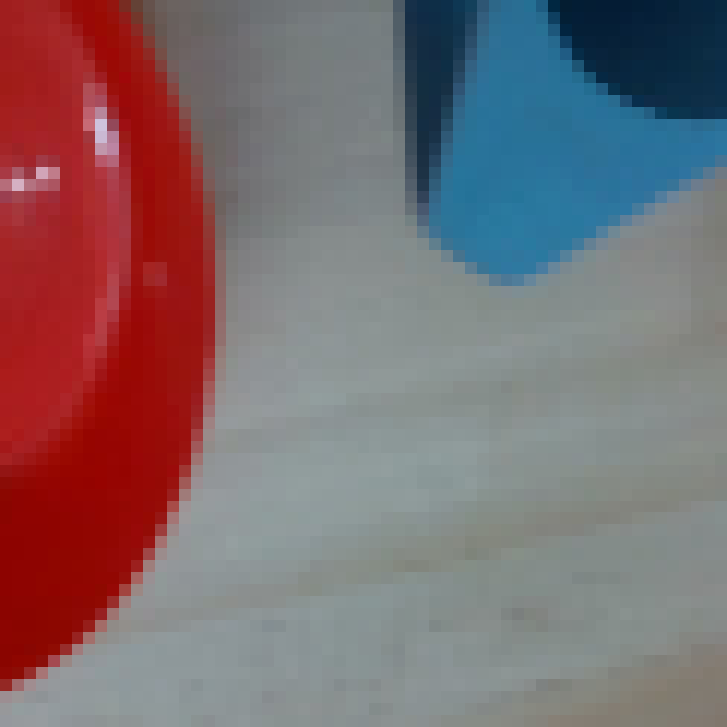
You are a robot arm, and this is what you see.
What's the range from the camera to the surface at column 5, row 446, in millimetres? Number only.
370
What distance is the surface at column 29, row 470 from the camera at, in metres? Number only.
0.370
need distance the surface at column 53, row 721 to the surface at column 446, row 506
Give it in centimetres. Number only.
11.7
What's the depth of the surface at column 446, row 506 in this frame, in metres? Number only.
0.410
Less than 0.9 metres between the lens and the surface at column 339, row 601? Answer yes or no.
yes
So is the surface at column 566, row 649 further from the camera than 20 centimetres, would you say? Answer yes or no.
yes
